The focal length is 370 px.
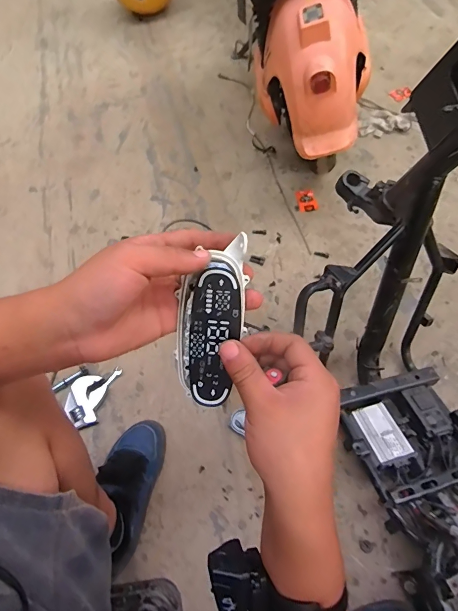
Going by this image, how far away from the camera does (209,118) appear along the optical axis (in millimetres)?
1209

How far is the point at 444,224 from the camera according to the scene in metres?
1.036

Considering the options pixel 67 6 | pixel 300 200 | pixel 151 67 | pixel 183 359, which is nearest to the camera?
pixel 183 359

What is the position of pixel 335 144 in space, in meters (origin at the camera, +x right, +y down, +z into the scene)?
(0.230, -0.351, 0.819)

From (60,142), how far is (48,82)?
1.157 feet

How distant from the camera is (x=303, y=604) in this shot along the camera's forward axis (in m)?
0.274

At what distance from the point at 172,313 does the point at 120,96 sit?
1.254m

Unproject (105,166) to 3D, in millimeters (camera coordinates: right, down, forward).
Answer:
(-377, -424, 1115)

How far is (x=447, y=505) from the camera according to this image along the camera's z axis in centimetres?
64.6

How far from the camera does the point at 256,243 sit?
3.224 ft

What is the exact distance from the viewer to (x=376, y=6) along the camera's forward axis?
1.500 meters

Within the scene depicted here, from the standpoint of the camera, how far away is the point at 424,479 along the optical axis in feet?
2.137

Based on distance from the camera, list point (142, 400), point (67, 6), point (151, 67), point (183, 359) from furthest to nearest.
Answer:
1. point (67, 6)
2. point (151, 67)
3. point (142, 400)
4. point (183, 359)

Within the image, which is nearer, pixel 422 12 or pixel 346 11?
pixel 346 11

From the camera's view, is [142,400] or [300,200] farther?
[300,200]

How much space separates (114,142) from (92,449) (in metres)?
0.917

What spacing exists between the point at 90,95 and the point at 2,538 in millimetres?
1374

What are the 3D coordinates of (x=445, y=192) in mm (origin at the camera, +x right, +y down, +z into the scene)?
(601, -313, 1060)

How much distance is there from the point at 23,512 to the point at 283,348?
274 millimetres

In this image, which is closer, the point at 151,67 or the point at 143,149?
the point at 143,149

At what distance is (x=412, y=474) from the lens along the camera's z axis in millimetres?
672

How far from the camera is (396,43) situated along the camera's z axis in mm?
1400

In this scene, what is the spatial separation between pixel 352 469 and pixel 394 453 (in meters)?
0.115
